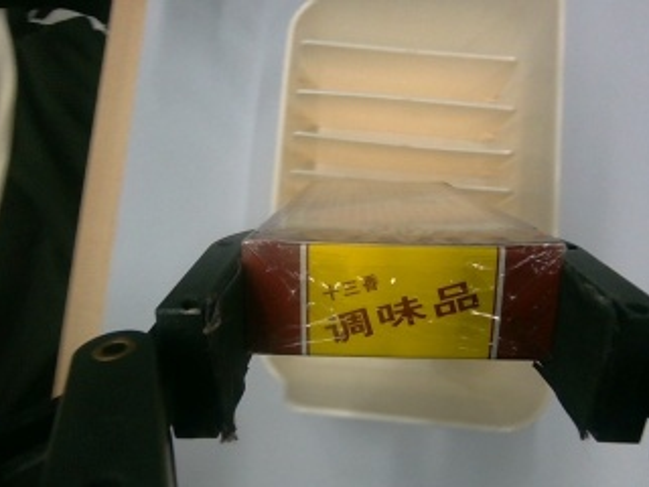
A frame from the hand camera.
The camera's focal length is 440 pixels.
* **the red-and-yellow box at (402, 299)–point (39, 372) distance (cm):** 35.4
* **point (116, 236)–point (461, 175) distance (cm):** 22.9
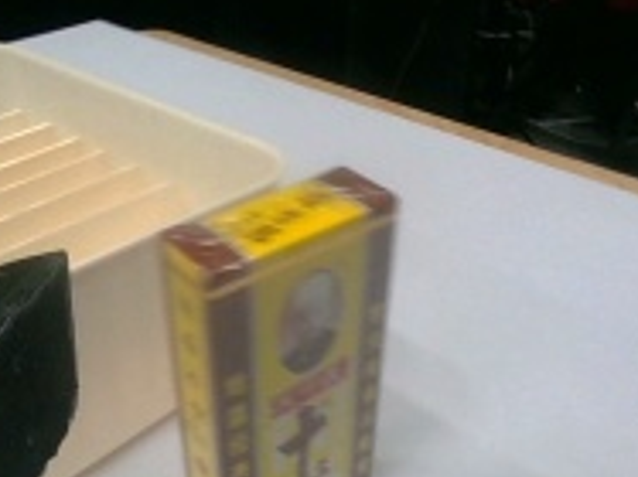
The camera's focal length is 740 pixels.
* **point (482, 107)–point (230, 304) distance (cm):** 195.8
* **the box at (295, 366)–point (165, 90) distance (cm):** 45.3
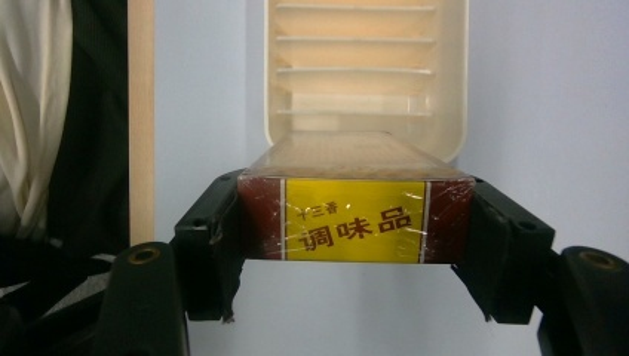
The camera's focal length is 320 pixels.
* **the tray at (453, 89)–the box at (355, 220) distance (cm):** 19.6
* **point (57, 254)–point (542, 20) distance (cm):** 59.6
